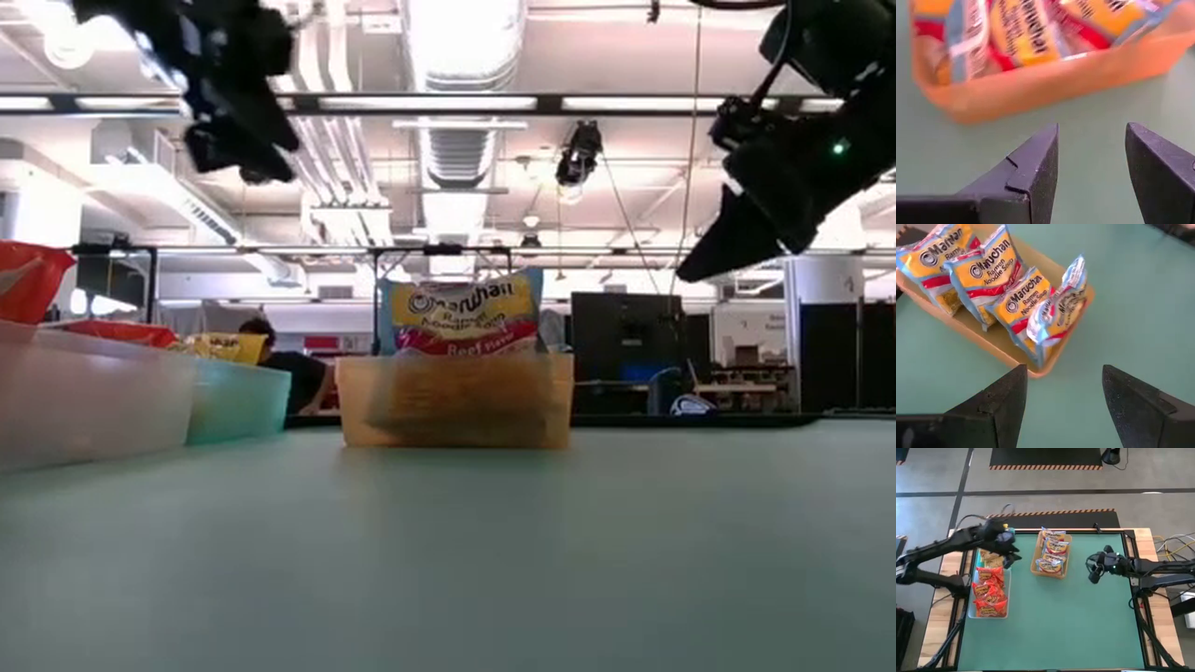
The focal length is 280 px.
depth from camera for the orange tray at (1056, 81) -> 23.6 centimetres
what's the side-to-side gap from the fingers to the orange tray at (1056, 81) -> left by 2.4 centimetres
